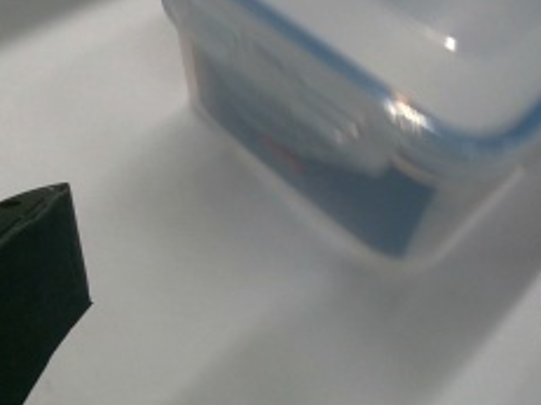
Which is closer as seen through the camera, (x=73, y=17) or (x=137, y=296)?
(x=137, y=296)

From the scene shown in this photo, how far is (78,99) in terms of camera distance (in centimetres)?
20.2

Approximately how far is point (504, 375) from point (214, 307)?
88mm

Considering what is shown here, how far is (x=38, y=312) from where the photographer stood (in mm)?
81

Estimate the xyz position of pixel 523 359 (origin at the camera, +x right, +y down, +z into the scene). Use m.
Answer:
(0.076, 0.047, 0.148)

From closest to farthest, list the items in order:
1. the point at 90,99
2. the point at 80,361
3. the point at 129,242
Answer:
the point at 80,361 < the point at 129,242 < the point at 90,99

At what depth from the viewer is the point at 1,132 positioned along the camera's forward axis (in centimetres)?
19.1

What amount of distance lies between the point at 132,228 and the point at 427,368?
0.337 feet

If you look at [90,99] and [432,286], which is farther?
[90,99]

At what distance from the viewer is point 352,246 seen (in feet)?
0.552

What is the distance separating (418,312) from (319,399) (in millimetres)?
41

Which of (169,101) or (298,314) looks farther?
(169,101)

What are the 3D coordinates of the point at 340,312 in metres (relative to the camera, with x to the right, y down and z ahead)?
(0.022, 0.034, 0.155)

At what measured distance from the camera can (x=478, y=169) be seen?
0.114m

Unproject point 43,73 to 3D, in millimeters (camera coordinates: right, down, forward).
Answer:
(-92, -52, 209)

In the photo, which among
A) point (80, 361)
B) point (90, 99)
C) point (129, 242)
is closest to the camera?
point (80, 361)

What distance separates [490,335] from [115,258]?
0.119 m

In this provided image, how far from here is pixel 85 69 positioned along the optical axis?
212mm

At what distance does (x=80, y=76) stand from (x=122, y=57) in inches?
0.76

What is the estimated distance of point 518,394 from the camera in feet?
0.467

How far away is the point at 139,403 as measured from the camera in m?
0.138

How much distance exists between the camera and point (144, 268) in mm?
161

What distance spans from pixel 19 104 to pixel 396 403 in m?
0.173
